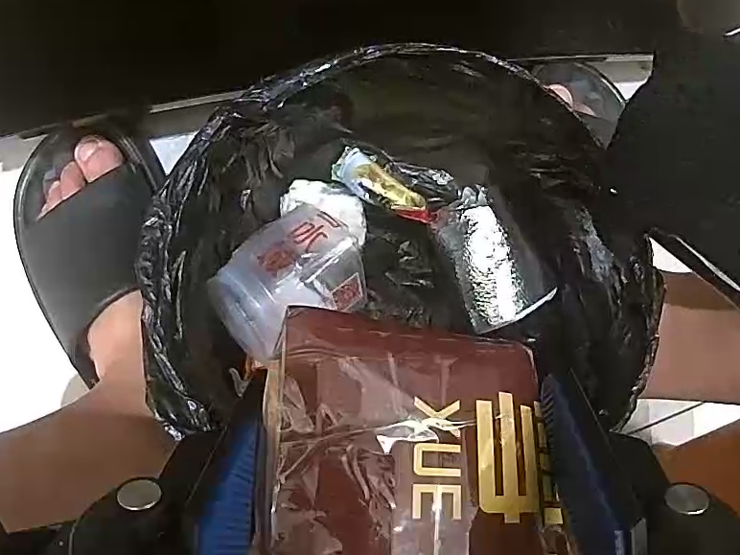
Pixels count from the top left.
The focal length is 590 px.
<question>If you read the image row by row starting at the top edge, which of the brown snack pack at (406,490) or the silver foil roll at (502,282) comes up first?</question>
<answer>The silver foil roll</answer>
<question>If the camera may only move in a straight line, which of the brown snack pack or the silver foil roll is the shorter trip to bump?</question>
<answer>The brown snack pack</answer>
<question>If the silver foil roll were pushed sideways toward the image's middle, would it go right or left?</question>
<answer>Left</answer>
